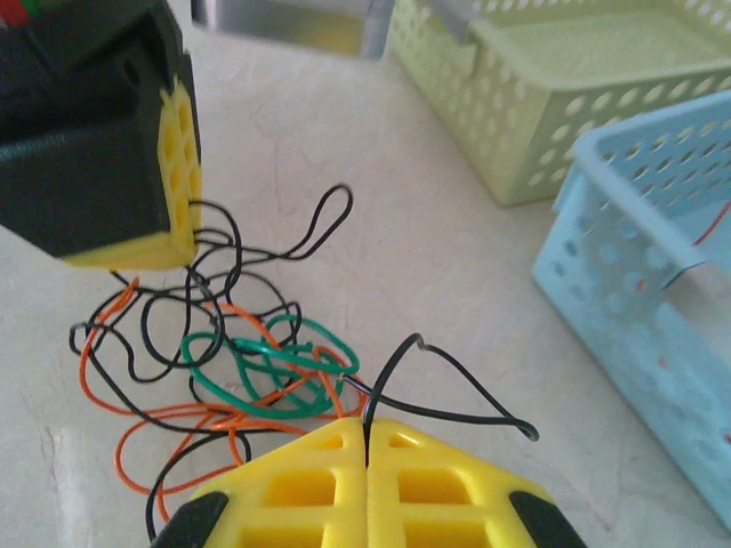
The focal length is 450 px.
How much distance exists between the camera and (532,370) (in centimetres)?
20.3

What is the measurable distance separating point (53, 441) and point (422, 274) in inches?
6.95

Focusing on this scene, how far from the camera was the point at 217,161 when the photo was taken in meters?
0.276

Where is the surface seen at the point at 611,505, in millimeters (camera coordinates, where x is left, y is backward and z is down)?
(-97, -172, 89)

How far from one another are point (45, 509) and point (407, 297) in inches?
6.65

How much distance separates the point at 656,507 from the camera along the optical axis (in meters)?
0.172

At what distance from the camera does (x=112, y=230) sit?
125 millimetres

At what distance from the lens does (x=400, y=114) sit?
1.018 ft

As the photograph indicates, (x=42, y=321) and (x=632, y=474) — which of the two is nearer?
(x=632, y=474)

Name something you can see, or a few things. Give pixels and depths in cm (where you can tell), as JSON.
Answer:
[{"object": "green basket", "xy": [571, 126], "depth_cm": 21.4}, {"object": "black cable", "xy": [457, 383]}]

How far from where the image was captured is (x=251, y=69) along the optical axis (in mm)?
337

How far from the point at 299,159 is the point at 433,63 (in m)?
0.107

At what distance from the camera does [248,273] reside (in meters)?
0.228

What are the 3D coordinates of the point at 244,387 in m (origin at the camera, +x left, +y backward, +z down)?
(0.049, -0.192, 0.048)

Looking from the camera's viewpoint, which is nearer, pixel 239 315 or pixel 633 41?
pixel 239 315

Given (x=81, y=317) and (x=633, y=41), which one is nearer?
(x=81, y=317)

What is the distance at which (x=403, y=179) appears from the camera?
10.72 inches

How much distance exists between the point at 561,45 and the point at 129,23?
0.369 m
